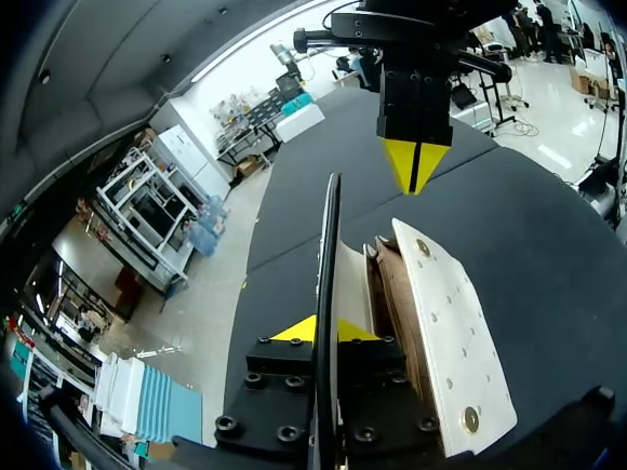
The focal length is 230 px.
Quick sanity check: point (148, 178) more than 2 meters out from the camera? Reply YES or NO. YES
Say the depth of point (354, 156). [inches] Depth: 26.9 inches.
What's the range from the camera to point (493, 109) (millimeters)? Depth: 1689 millimeters.
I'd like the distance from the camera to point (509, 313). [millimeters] The depth is 182 millimeters.
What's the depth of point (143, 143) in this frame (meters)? 3.412 meters from the camera.
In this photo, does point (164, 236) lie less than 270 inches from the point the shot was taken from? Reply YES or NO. YES
